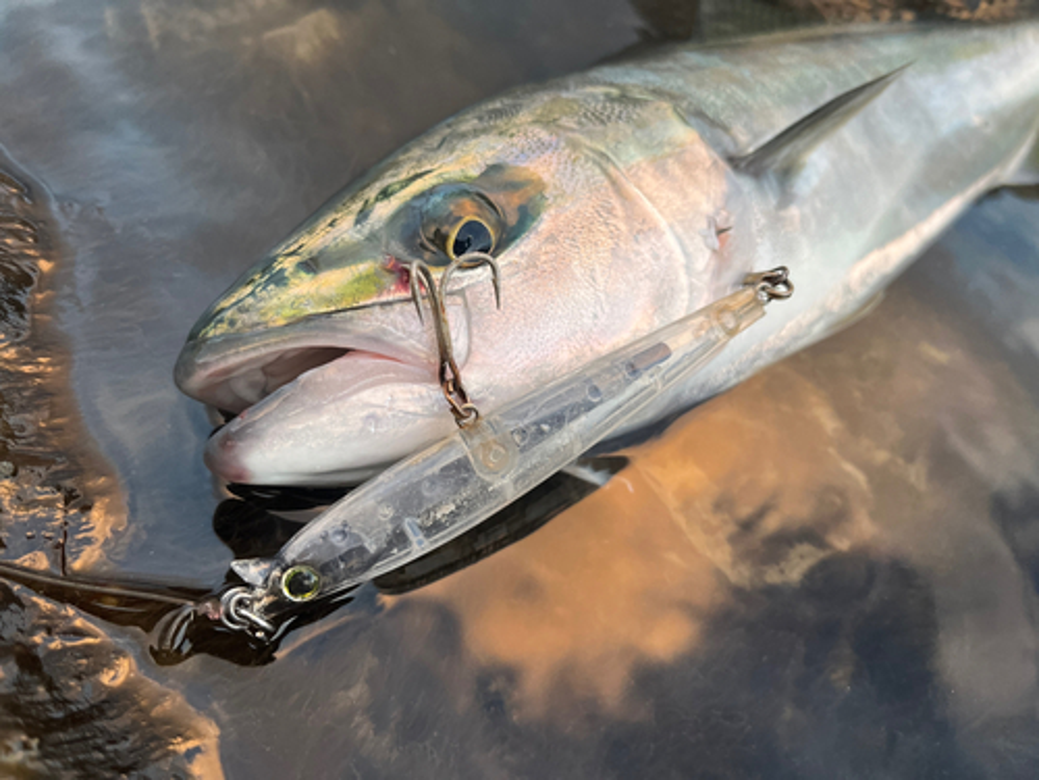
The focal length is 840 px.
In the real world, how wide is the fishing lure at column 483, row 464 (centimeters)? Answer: 1.7
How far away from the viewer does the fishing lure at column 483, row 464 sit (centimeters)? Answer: 15.9
